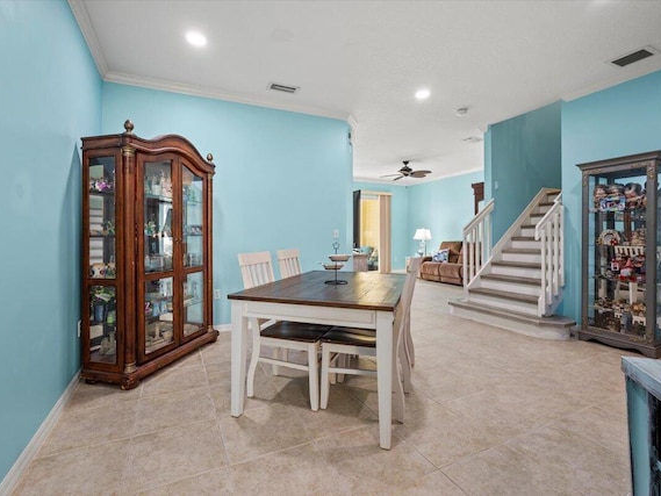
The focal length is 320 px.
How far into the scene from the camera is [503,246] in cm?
484

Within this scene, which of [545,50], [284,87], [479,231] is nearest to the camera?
[545,50]

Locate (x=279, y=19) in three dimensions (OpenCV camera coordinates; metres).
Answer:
(-0.38, -1.68, 2.37)

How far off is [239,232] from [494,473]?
10.1 ft

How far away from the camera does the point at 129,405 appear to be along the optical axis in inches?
79.7

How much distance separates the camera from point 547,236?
3765mm

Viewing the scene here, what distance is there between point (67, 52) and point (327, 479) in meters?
2.98

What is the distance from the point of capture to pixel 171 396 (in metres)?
2.14

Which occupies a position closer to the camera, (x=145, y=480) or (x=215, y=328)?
(x=145, y=480)

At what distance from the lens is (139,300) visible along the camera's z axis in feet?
7.63

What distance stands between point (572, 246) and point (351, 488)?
3642 mm

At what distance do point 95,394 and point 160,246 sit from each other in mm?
1126

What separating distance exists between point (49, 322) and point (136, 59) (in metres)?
2.36

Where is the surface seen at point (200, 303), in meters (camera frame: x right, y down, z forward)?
(-1.26, 0.54, 3.09)

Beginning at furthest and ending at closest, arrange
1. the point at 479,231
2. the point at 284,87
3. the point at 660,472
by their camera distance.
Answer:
the point at 479,231 > the point at 284,87 > the point at 660,472

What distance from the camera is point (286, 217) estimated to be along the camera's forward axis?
3.97 metres

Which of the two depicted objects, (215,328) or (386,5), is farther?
(215,328)

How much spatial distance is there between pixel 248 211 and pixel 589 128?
3.81 m

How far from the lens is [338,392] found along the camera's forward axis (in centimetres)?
224

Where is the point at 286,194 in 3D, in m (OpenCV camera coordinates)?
(-0.55, -0.65, 3.96)

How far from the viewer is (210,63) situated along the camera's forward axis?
9.70 feet

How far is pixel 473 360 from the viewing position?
112 inches

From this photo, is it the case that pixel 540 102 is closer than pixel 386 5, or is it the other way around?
pixel 386 5
